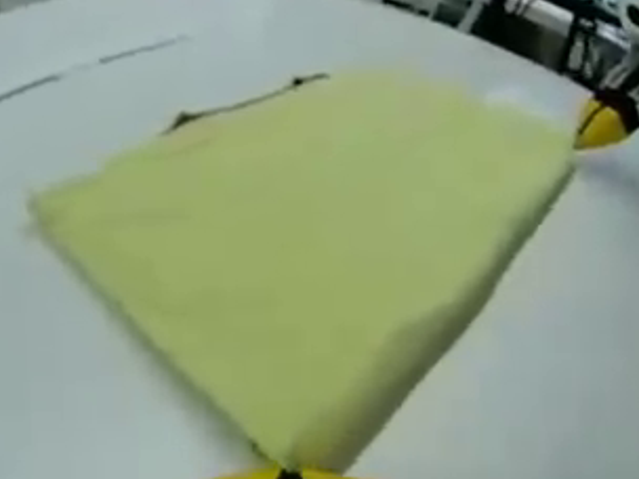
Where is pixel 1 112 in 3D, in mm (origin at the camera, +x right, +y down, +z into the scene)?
(-286, -126, 320)

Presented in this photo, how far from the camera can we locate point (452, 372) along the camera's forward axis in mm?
172

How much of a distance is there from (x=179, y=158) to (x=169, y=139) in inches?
1.07

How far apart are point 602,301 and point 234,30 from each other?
500 mm

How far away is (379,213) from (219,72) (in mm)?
245

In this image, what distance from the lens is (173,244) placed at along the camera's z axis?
8.07 inches

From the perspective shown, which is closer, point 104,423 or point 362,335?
point 104,423

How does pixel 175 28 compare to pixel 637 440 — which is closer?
pixel 637 440

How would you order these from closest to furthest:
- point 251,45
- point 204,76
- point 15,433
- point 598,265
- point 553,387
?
point 15,433
point 553,387
point 598,265
point 204,76
point 251,45

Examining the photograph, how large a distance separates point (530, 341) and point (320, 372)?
10.5 cm

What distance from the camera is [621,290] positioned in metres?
0.23

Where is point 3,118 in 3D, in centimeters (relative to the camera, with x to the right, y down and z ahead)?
(-27.3, -11.5, 31.0)

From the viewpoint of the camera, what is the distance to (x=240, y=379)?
0.15m

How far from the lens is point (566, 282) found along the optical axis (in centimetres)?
22.5

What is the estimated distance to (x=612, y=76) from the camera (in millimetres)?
337

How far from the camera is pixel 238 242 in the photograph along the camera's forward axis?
0.688 ft

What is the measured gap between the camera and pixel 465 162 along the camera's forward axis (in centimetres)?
30.3

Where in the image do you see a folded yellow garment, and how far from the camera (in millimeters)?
(322, 230), 224 millimeters
